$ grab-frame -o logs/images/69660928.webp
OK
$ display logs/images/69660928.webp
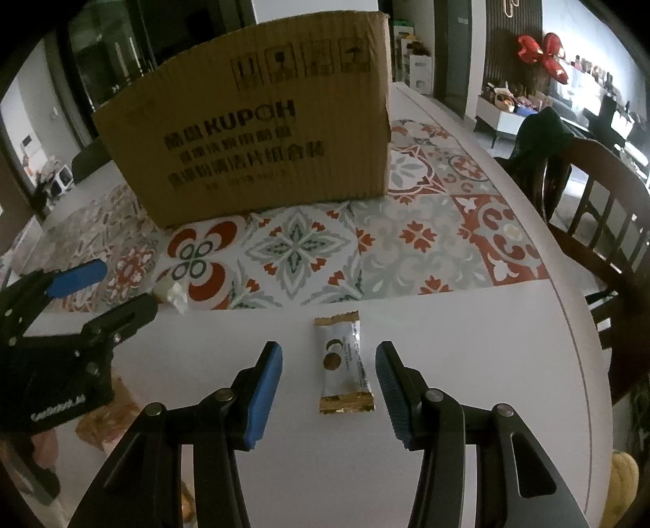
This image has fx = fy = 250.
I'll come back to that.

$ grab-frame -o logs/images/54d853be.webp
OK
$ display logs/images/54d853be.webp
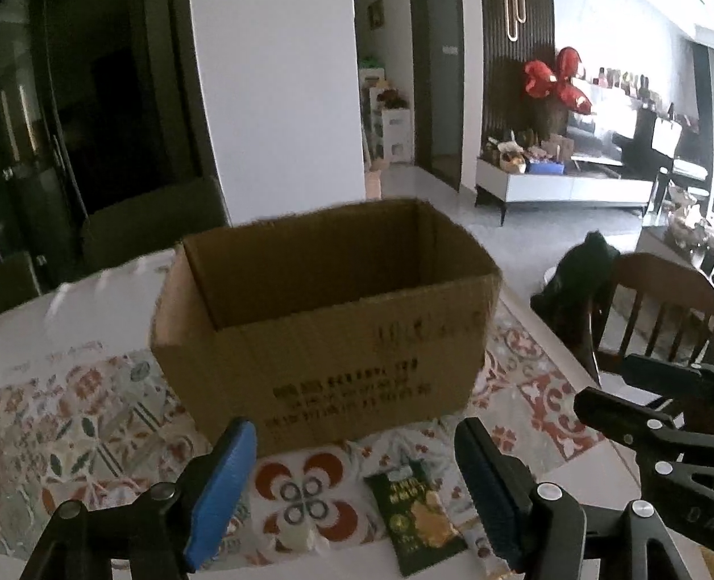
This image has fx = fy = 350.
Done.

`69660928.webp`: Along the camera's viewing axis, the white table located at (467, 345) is 5.0 inches out.
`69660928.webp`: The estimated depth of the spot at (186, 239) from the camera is 8.1 inches.
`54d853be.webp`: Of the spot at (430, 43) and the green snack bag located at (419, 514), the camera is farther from the spot at (430, 43).
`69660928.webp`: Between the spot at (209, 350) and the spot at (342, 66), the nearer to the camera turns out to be the spot at (342, 66).
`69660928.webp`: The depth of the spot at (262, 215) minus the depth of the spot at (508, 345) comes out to 3.4 inches.
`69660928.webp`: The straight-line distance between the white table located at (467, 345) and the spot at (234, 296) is 6.0 inches.
